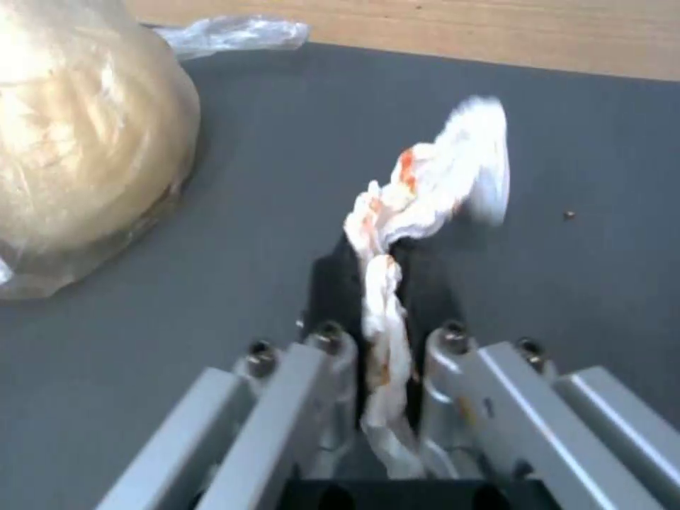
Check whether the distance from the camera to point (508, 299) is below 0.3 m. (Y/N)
Y
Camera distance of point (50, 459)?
99 mm
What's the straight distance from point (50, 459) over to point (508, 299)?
150 mm
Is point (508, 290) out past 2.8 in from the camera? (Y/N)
Y
